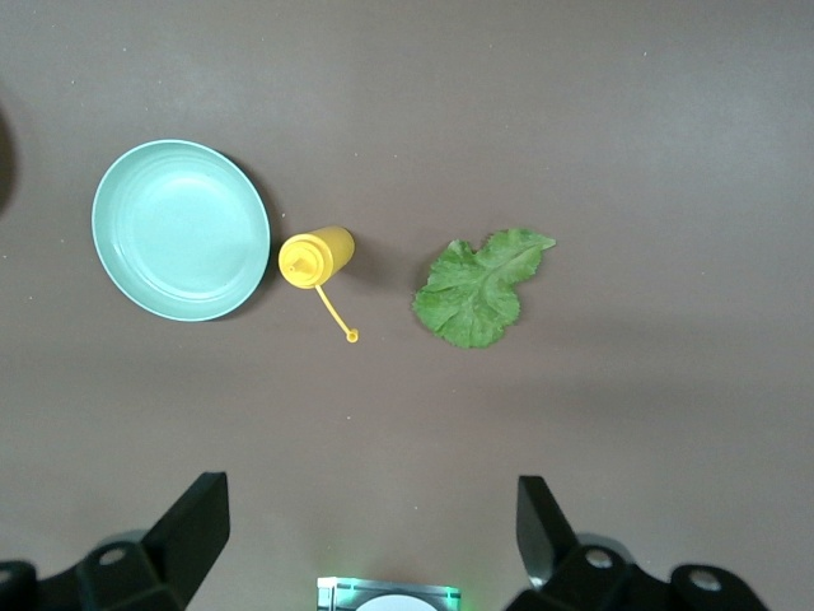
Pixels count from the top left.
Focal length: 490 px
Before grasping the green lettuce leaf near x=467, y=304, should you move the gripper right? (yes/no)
Yes.

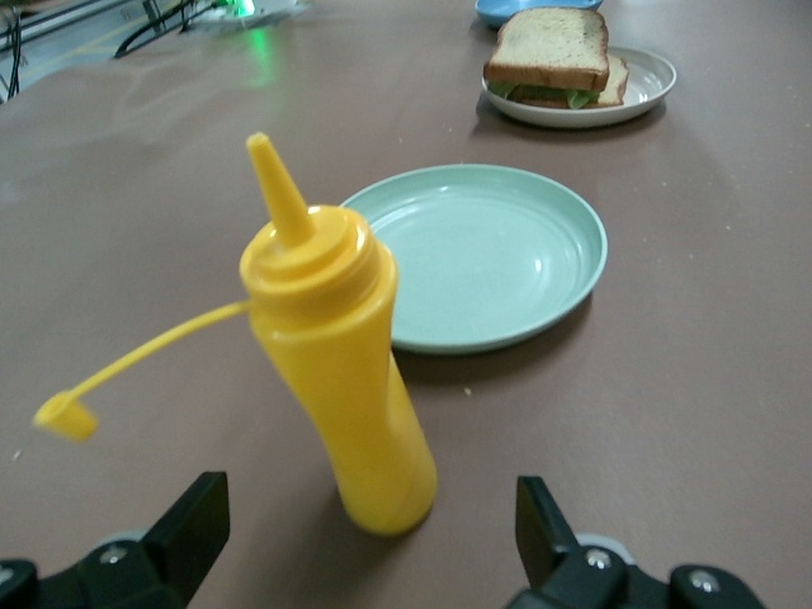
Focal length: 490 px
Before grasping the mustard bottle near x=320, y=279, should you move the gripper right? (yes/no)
No.

